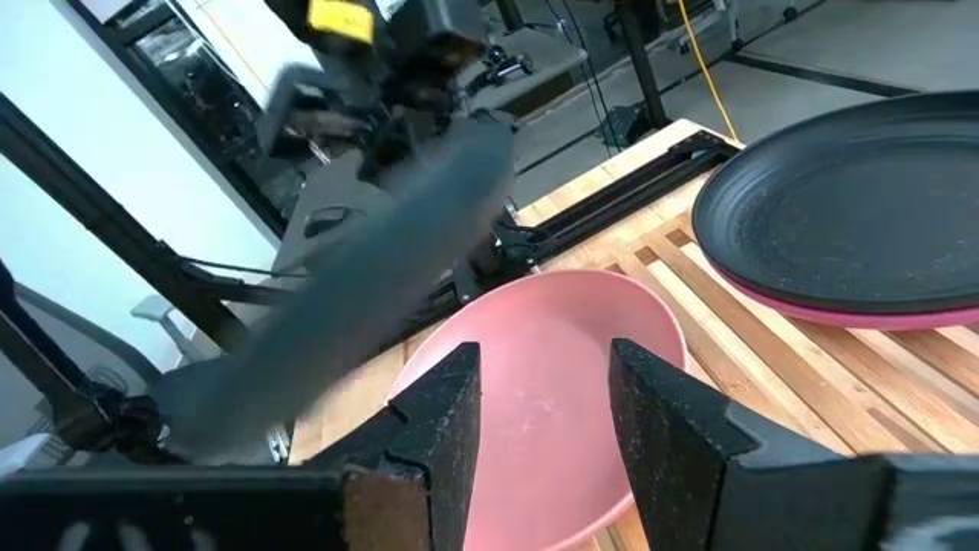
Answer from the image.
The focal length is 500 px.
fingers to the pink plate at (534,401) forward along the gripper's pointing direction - 6.8 in
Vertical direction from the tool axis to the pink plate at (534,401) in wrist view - down
